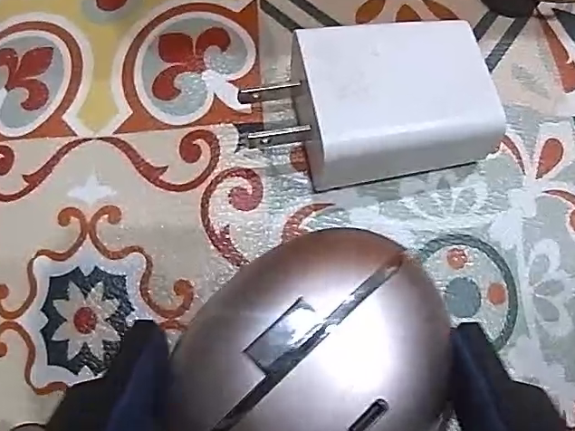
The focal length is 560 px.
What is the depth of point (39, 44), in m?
0.155
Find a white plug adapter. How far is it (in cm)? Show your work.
Position in the image: (385, 98)
Edge pixels: (356, 25), (382, 179)
Span in the image = √((382 - 356)² + (179 - 25)²) = 156 px
True span ≈ 3.8 cm
Depth = focal length · true span / span in the image = 560 · 3.8 / 156 = 13.6 cm
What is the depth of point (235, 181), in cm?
14.1
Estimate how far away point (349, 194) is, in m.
0.141
